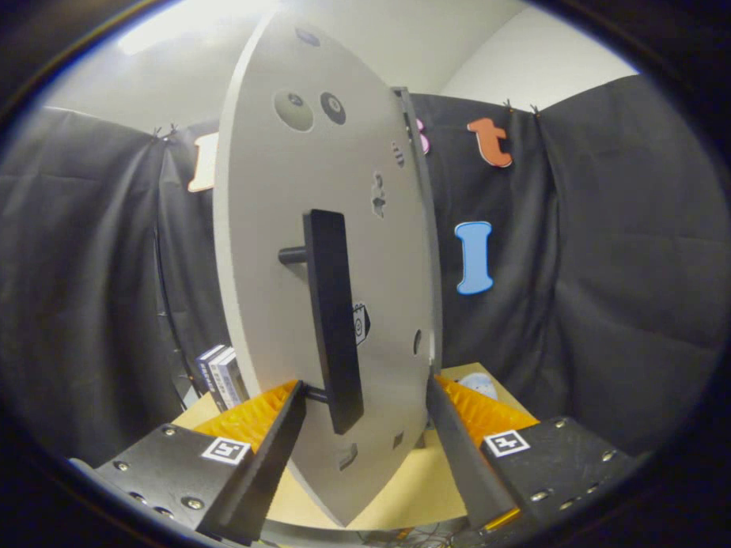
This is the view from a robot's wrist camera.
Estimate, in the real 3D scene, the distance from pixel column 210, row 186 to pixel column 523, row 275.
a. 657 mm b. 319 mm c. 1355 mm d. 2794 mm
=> c
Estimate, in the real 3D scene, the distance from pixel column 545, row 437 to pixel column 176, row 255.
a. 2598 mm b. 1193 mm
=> b
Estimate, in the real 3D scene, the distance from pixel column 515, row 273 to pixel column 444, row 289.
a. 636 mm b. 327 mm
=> b
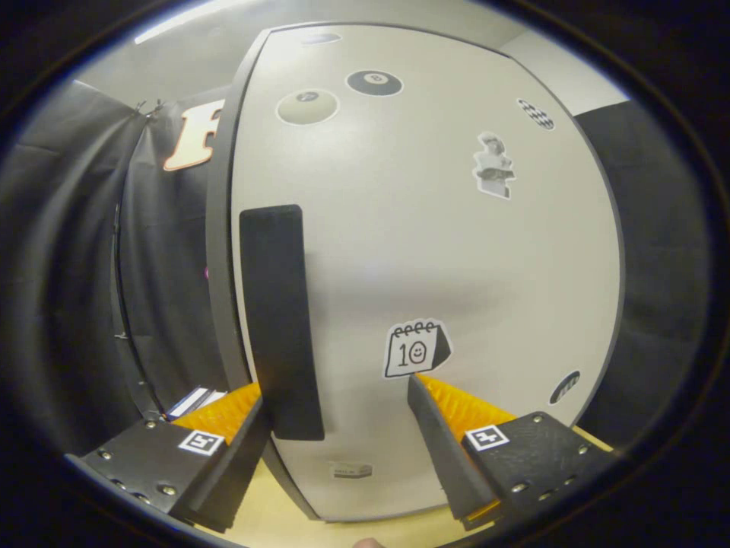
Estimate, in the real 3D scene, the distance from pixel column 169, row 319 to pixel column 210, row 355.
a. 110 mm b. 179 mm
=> b
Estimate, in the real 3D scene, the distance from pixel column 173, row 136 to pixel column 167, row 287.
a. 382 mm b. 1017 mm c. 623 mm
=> c
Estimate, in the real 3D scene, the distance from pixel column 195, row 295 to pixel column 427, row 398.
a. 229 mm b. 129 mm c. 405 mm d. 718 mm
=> d
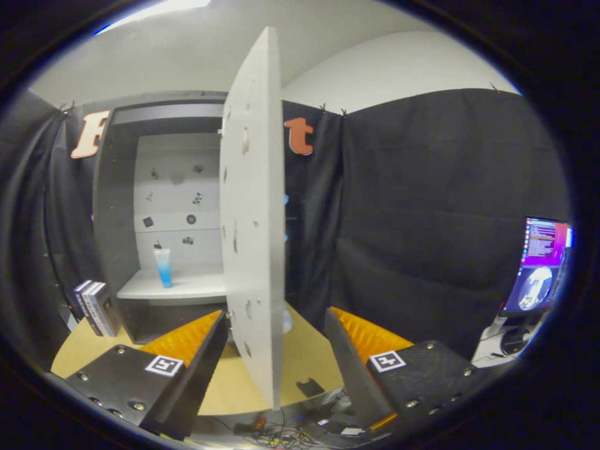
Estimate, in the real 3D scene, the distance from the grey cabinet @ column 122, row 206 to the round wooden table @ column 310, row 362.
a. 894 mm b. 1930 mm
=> a
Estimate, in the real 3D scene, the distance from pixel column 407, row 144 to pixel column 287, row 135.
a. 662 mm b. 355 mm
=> a
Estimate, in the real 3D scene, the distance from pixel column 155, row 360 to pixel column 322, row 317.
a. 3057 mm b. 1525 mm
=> b
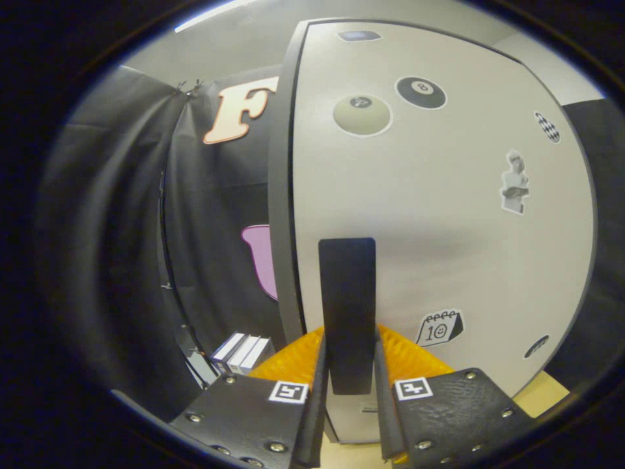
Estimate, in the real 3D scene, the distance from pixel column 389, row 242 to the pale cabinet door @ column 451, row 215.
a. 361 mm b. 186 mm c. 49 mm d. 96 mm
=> c
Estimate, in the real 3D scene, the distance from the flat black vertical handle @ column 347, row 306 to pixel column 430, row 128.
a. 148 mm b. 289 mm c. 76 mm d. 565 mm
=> a
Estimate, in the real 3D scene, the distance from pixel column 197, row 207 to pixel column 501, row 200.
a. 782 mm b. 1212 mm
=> a
